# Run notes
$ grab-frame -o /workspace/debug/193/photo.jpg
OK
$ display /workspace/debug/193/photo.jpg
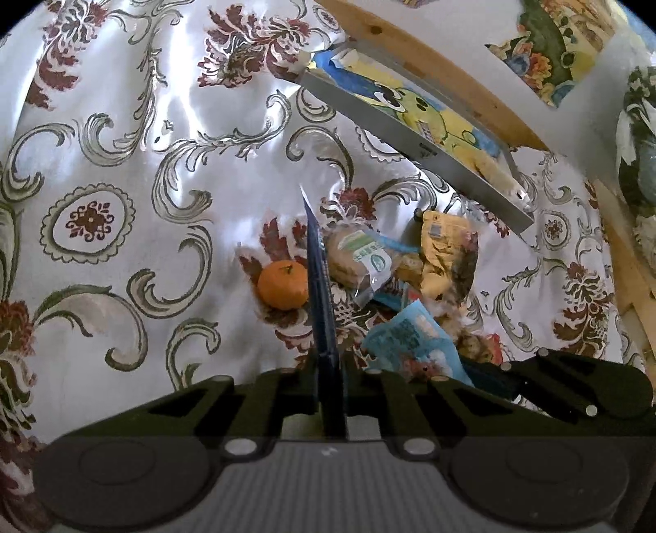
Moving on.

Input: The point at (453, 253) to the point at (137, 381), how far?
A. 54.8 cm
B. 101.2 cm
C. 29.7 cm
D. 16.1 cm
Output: C. 29.7 cm
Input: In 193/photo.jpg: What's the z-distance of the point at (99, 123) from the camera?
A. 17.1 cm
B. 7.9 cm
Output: A. 17.1 cm
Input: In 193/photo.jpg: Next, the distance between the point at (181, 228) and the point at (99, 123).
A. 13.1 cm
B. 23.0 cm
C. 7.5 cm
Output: A. 13.1 cm
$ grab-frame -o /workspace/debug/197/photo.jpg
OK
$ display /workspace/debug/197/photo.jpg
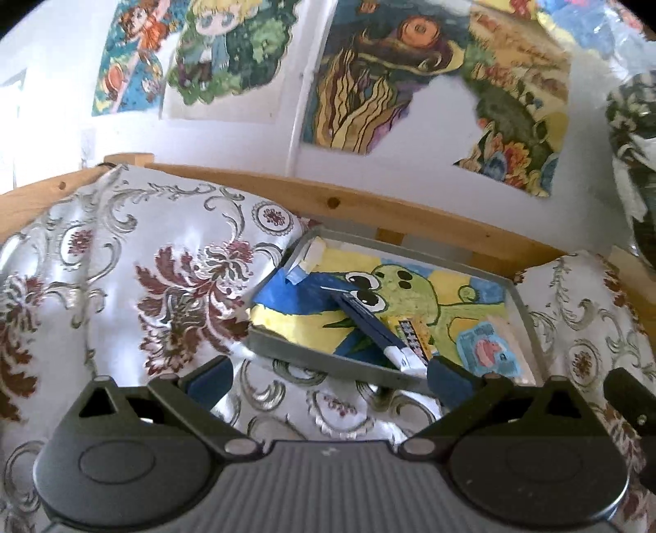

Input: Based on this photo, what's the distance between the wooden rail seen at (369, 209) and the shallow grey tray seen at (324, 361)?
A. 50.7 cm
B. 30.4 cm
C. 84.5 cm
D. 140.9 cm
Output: B. 30.4 cm
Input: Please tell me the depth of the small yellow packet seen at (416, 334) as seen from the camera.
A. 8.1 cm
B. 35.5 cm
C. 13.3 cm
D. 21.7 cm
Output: B. 35.5 cm
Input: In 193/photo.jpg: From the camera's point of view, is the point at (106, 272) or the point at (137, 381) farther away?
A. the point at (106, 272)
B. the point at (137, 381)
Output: A. the point at (106, 272)
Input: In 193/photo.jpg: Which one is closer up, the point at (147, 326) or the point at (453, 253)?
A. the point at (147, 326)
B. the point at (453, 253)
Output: A. the point at (147, 326)
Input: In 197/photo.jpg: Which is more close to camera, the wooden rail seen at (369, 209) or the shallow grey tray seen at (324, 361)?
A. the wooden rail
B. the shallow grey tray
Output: B. the shallow grey tray
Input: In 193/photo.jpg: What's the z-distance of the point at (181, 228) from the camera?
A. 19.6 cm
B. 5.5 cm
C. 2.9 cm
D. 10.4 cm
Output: A. 19.6 cm
